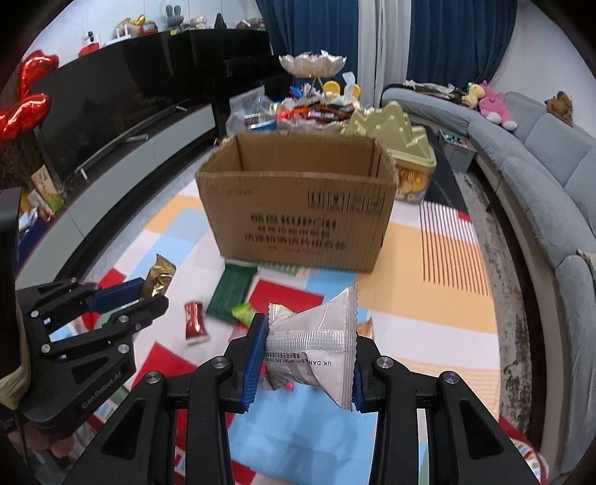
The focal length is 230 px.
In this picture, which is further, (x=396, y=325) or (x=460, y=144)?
(x=460, y=144)

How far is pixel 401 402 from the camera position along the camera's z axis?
0.054 m

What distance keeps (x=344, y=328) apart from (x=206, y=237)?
0.364m

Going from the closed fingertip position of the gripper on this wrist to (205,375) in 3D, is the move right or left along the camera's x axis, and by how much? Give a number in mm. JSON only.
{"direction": "left", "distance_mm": 34}

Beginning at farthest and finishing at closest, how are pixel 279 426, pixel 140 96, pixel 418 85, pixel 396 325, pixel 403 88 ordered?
pixel 403 88 → pixel 418 85 → pixel 140 96 → pixel 396 325 → pixel 279 426

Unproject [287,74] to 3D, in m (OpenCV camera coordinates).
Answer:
(-0.157, -1.996, 1.933)

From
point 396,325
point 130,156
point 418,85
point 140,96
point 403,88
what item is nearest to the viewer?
point 396,325

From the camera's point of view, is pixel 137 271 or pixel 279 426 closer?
pixel 279 426

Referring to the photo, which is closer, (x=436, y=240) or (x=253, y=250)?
(x=253, y=250)

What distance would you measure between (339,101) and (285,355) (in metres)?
0.759

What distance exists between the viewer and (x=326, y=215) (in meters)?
0.249

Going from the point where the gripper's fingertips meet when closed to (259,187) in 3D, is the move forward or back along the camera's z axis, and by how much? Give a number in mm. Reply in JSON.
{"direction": "forward", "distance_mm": 104}

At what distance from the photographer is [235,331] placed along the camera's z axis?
0.271m

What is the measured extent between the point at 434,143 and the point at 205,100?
67.32 inches

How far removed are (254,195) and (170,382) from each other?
0.691 ft

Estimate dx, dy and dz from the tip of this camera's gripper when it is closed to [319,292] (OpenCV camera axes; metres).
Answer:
(0.024, 0.012, 0.182)

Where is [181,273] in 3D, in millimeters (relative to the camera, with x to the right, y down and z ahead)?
(-196, 27, 340)

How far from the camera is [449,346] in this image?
24.4 cm

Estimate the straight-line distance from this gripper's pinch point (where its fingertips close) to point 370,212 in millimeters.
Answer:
154

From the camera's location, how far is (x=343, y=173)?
13.99 inches

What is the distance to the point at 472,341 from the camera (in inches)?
9.55

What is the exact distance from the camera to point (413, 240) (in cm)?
36.9

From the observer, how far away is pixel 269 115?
43.8 cm

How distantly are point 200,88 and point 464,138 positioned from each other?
2159 mm

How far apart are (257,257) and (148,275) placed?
18.5 cm

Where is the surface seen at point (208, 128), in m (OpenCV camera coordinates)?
(-0.723, -0.993, 1.476)

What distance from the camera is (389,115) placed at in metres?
0.351
